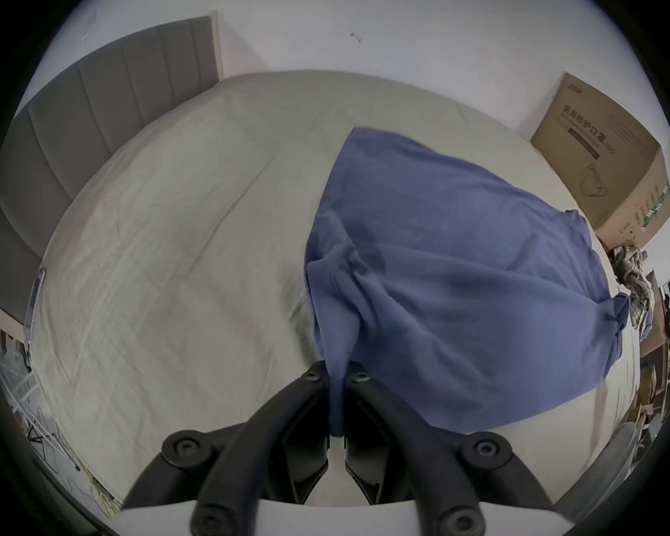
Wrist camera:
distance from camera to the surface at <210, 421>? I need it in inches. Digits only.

4.1

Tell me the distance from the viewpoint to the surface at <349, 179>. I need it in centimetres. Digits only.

21.9

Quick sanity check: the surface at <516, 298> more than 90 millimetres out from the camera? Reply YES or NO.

YES

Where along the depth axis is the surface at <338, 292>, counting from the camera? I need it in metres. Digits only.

0.155

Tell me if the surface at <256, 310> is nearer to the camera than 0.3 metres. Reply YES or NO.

YES

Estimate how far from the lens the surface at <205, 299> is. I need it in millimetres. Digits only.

146

